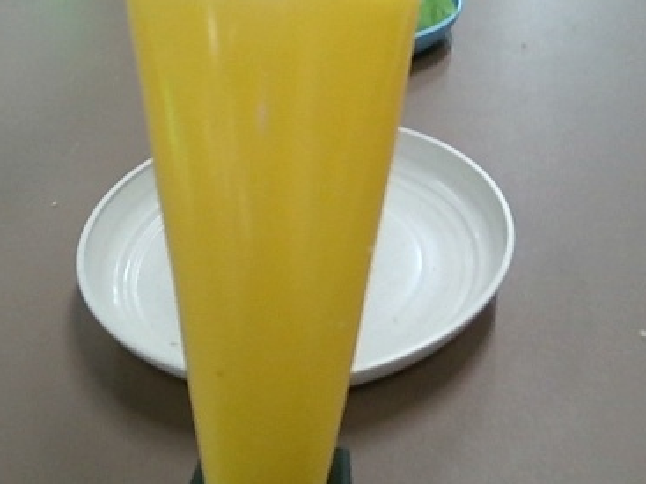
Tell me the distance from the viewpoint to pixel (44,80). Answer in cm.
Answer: 51.9 cm.
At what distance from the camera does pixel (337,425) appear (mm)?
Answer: Depth: 103 mm.
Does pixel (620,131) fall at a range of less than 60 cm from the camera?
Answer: Yep
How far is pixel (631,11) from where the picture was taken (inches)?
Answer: Roughly 22.9 in.
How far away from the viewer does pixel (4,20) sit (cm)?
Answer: Depth: 63.1 cm.
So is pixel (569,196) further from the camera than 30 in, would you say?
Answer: Nope
